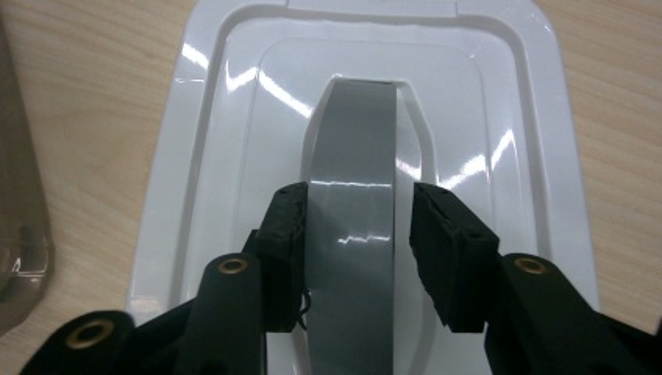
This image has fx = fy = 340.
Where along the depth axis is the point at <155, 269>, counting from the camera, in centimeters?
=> approx. 13.1 centimeters
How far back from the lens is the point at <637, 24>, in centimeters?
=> approx. 16.7 centimeters
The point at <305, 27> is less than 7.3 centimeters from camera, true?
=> no
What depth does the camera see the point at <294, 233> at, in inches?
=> approx. 3.0 inches
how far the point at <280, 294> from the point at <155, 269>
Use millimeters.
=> approx. 82 millimeters
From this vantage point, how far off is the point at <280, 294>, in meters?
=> approx. 0.073 meters
